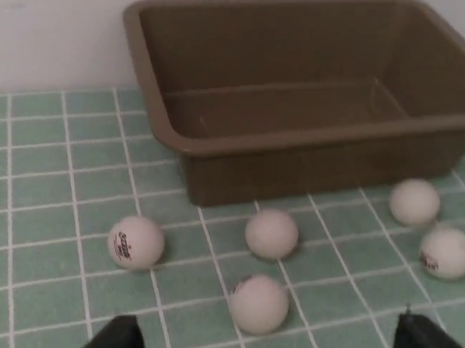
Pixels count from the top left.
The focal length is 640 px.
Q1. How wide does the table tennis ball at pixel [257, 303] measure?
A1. about 3.8 cm

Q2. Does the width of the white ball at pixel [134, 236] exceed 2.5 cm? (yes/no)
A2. yes

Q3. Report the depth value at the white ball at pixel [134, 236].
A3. about 44.0 cm

